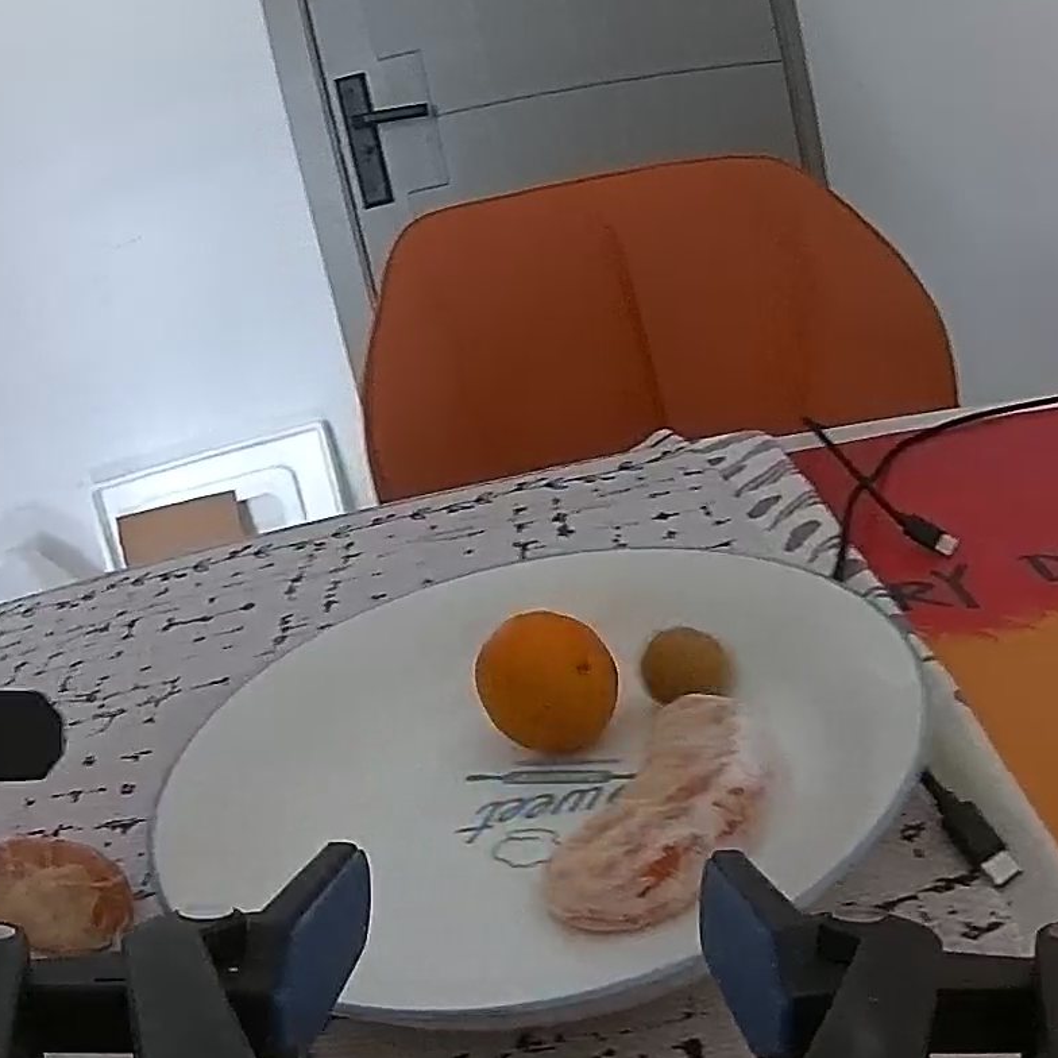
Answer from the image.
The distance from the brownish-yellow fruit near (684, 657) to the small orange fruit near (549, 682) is 4 cm.
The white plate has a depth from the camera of 32 cm.
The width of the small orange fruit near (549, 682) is 4 cm.
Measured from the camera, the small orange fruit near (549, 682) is 29 cm away.
